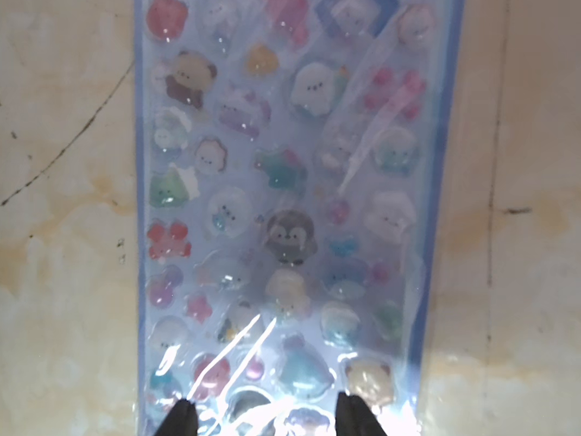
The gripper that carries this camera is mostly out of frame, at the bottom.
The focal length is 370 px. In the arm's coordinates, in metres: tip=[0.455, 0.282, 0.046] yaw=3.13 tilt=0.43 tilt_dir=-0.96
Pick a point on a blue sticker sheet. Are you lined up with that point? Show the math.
Blue sticker sheet: pixel (295, 151)
Spot straight below the gripper: (293, 366)
Gap right in the picture: about 0.000 m
Gap up in the picture: about 0.066 m
Picture right, in the arm's axes = (cos(yaw), sin(yaw)) = (cos(3.13), sin(3.13)) = (-1.000, 0.012)
Picture up, in the arm's axes = (-sin(yaw), cos(yaw)) = (-0.012, -1.000)
Move = gap right * picture right + gap up * picture up = 0.000 * (-1.000, 0.012) + 0.066 * (-0.012, -1.000) = (-0.001, -0.066) m
New position = tip + move = (0.455, 0.282) + (-0.001, -0.066) = (0.454, 0.216) m
Distance to move = sqrt((-0.001)^2 + (-0.066)^2) = 0.066 m
Lined up (within 0.02 m)? 0.066 >= 0.02, so no
